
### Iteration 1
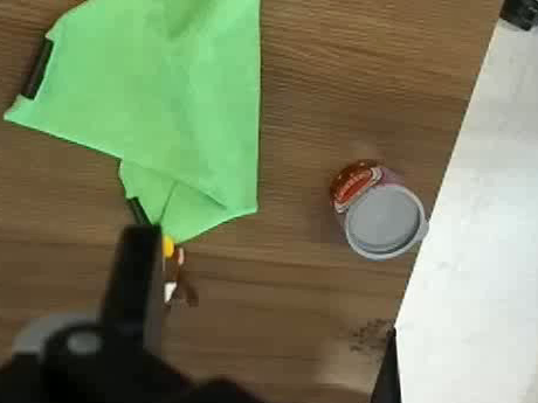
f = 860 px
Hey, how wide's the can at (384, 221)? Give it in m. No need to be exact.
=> 0.07 m

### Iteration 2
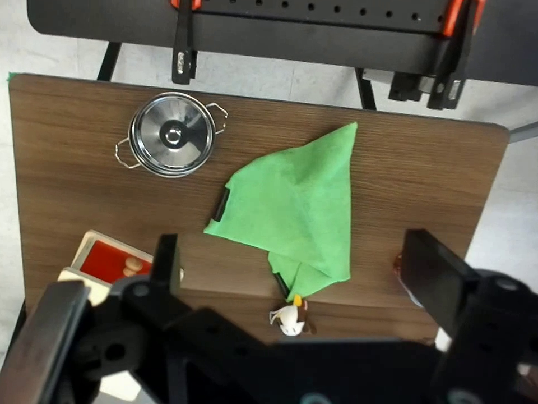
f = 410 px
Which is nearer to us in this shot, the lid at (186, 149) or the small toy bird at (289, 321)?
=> the lid
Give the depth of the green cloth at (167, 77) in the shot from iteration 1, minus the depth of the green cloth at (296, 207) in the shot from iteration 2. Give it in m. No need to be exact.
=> 0.11 m
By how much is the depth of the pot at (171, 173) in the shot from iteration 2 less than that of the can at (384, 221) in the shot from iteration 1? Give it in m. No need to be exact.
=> 0.19 m
